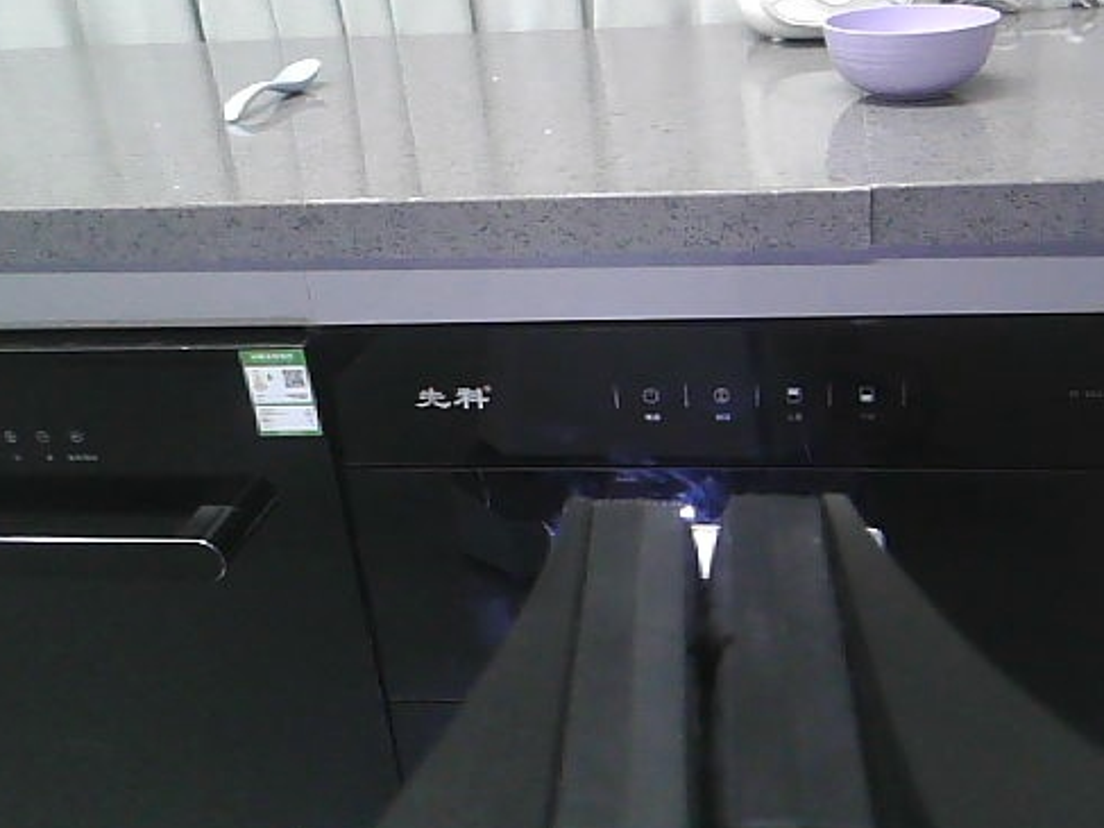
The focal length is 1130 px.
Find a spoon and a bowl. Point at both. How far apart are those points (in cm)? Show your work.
Spoon: at (300, 73), depth ≈ 102.3 cm
Bowl: at (910, 51), depth ≈ 81.1 cm
Difference across the image ≈ 51.3 cm
Depth difference = 102.3 - 81.1 = 21.2 cm
Total distance = √(difference across the image² + depth difference²) = √(51.3² + 21.2²) = 55.5 cm
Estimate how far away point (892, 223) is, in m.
0.67
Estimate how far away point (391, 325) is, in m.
0.75
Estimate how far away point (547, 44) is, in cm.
120.7
